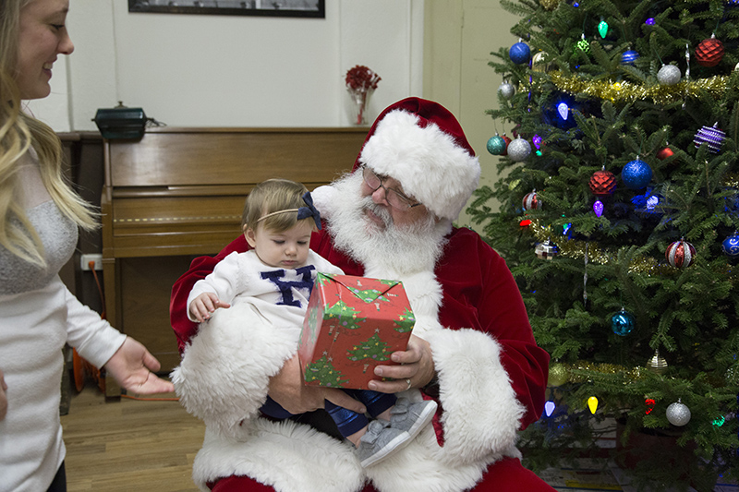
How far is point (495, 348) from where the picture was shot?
1.49 m

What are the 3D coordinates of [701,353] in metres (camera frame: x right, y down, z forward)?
(1.19, 0.38, 2.10)

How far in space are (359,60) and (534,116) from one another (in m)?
2.19

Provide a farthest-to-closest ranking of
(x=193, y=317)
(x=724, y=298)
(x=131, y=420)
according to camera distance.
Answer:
1. (x=131, y=420)
2. (x=724, y=298)
3. (x=193, y=317)

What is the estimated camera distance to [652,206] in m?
2.04

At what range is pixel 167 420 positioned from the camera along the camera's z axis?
3008 millimetres

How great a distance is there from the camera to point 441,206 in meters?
1.62

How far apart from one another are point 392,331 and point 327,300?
0.15 meters

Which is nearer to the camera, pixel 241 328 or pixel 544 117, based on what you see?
pixel 241 328

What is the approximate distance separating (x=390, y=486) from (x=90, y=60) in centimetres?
352

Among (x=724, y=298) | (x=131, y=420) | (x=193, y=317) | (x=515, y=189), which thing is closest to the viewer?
(x=193, y=317)

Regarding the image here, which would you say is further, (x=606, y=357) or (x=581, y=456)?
(x=581, y=456)

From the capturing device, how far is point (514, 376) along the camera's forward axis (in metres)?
1.49

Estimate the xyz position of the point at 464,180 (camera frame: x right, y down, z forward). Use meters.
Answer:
(0.26, -0.18, 1.63)

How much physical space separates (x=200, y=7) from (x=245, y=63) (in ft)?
1.47

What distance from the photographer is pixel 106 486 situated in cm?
238

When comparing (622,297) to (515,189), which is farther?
(515,189)

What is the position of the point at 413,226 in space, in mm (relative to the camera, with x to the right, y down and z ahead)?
(124, -55, 1654)

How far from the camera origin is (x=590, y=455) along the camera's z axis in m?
2.66

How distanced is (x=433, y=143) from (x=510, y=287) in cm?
46

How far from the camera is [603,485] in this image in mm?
2441

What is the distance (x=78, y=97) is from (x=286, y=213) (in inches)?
119

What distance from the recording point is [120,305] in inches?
134
